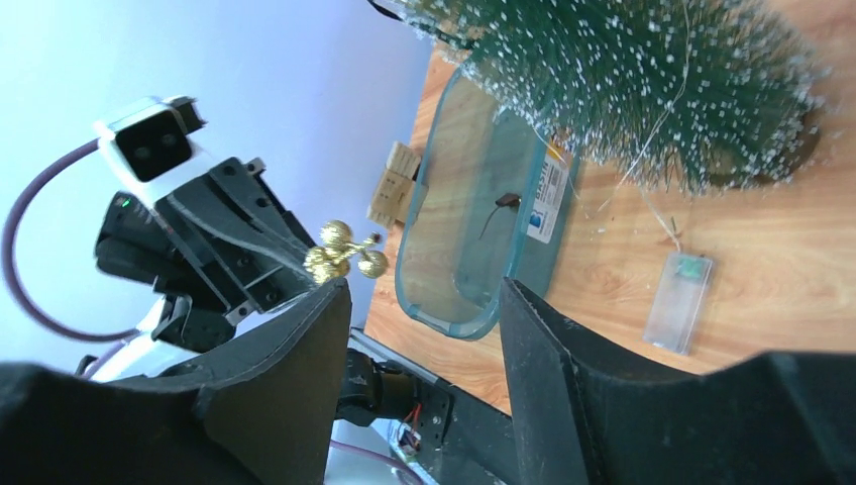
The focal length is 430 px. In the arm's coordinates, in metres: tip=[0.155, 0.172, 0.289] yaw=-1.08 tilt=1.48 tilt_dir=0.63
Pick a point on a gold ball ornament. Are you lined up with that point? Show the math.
Gold ball ornament: pixel (372, 265)
Spot straight below the gripper: (780, 384)
Offset right in the picture: about -0.045 m
Offset up in the picture: about 0.032 m
Picture right, in the arm's axes = (cos(yaw), sin(yaw)) = (cos(-1.08), sin(-1.08)) = (0.471, -0.882)
Picture up, in the arm's axes = (-sin(yaw), cos(yaw)) = (0.882, 0.471)
Move = offset right * picture right + offset up * picture up = -0.045 * (0.471, -0.882) + 0.032 * (0.882, 0.471) = (0.007, 0.055) m
Target = tip + move = (0.155, 0.172) + (0.007, 0.055) = (0.162, 0.227) m
Length of the move = sqrt(0.007^2 + 0.055^2) = 0.055 m
Lined up (within 0.02 m)? 0.055 >= 0.02, so no
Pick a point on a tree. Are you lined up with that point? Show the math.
Tree: pixel (672, 80)
Spot straight below the gripper: (780, 384)
Offset right in the picture: about 0.071 m (as if seen from straight overhead; perspective puts the point's pixel left of the landing spot)
Offset up in the picture: about 0.096 m
Picture right, in the arm's axes = (cos(yaw), sin(yaw)) = (cos(-1.08), sin(-1.08)) = (0.471, -0.882)
Picture up, in the arm's axes = (-sin(yaw), cos(yaw)) = (0.882, 0.471)
Move = offset right * picture right + offset up * picture up = 0.071 * (0.471, -0.882) + 0.096 * (0.882, 0.471) = (0.118, -0.017) m
Target = tip + move = (0.155, 0.172) + (0.118, -0.017) = (0.273, 0.155) m
Length of the move = sqrt(0.118^2 + (-0.017)^2) = 0.119 m
Lined up (within 0.02 m)? 0.119 >= 0.02, so no
